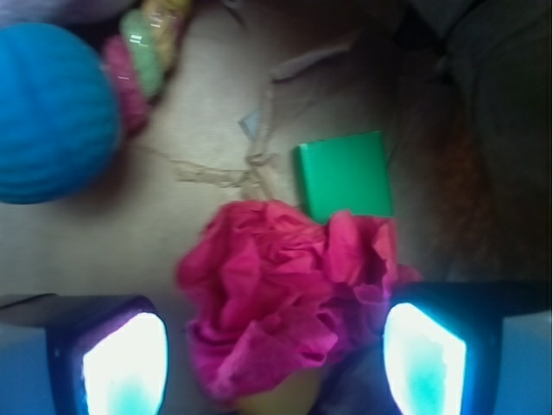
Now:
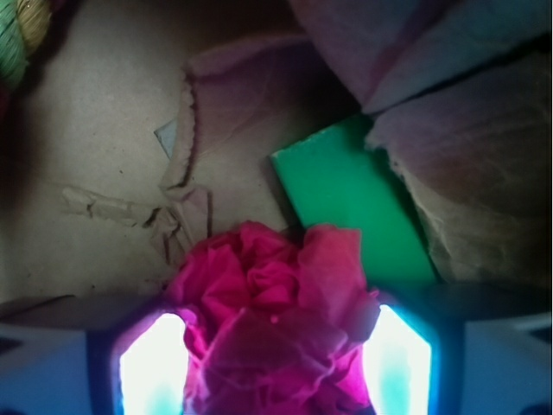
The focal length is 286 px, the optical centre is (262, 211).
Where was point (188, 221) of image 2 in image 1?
[267, 180]
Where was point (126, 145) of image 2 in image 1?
[221, 131]
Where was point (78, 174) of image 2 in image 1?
[189, 153]
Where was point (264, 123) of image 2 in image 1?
[314, 110]
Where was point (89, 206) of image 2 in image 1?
[197, 174]
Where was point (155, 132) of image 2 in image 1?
[240, 121]
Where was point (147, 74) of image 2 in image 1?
[232, 82]
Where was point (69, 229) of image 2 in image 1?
[184, 192]
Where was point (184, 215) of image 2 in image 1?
[264, 176]
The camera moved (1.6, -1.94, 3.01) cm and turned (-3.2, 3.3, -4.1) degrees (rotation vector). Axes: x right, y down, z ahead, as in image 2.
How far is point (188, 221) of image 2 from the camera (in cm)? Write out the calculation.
Match in image 1: (267, 180)
Lens distortion: small
With the camera's turn undone = (267, 180) rotated by (3.2, -3.3, 4.1) degrees = (253, 164)
Parallax in x = 253 − 188 = 65 px
Pixels from centre = 253 − 262 = -9 px
Depth = (focal length × move right − pixels from centre × move ahead) ÷ parallax = (286 × 1.6 − (-9) × 3.01) ÷ 65 = (457.6 − (-27.09)) ÷ 65 = 484.69 ÷ 65 = 7.5 cm
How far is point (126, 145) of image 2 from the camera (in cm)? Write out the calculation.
Match in image 1: (221, 131)
Lens distortion: small
With the camera's turn undone = (221, 131) rotated by (3.2, -3.3, 4.1) degrees = (210, 109)
Parallax in x = 210 − 126 = 84 px
Pixels from centre = 210 − 262 = -52 px
Depth = (focal length × move right − pixels from centre × move ahead) ÷ parallax = (286 × 1.6 − (-52) × 3.01) ÷ 84 = (457.6 − (-156.52)) ÷ 84 = 614.12 ÷ 84 = 7.3 cm
